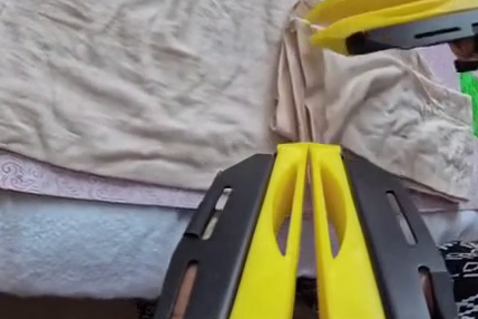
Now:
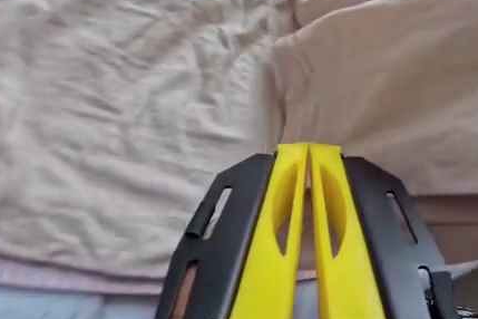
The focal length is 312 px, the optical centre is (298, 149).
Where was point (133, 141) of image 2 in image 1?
[96, 47]
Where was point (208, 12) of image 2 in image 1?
out of view
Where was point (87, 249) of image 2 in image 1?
[40, 137]
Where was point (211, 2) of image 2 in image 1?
out of view
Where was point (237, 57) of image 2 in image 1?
out of view
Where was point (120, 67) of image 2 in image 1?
out of view
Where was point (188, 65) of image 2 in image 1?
out of view
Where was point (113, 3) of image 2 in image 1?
out of view
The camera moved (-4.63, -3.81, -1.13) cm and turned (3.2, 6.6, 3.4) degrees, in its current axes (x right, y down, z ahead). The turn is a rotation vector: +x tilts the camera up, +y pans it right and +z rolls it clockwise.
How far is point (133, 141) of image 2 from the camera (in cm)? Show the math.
Same point in image 1: (96, 47)
Lens distortion: too large to triangulate
Depth by eye ~ 15.0 cm
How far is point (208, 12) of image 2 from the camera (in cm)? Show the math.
Same point in image 1: out of view, so can't triangulate
Depth by eye ~ 19.1 cm
